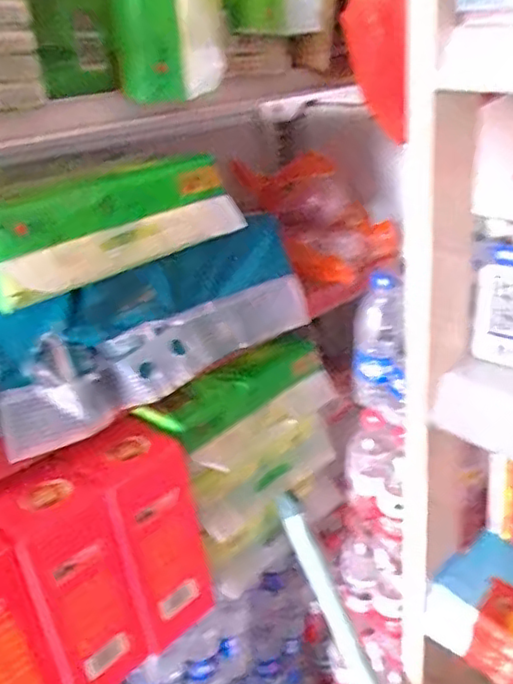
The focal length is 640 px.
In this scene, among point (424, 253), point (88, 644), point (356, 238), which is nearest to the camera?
point (424, 253)

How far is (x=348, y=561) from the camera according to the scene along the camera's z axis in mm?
1085

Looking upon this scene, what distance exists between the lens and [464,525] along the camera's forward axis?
92.5cm

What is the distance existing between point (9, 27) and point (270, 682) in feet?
3.89

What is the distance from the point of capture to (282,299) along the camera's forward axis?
80.0 centimetres

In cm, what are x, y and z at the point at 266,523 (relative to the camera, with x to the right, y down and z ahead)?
(1.6, 25.8, 92.9)

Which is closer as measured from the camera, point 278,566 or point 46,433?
point 46,433

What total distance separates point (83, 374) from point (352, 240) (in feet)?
1.80

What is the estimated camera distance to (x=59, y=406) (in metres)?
0.68

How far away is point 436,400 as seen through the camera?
693 mm

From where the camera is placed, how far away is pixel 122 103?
67.0 centimetres

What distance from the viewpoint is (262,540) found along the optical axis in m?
0.94

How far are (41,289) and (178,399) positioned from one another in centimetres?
27.0

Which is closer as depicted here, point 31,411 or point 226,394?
point 31,411

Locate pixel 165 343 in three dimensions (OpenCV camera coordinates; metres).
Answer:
(-0.101, 0.001, 0.726)

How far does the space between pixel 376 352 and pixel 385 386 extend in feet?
0.17

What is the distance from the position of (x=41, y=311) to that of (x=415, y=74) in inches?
16.43

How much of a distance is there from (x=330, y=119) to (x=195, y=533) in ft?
2.40

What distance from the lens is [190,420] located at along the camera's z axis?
2.706ft

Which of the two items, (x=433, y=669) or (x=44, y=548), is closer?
(x=44, y=548)

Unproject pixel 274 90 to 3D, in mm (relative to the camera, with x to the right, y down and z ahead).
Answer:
(23, -324, 799)

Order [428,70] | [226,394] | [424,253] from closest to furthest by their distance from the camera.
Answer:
[428,70] < [424,253] < [226,394]

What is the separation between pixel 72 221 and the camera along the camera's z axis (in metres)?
0.62
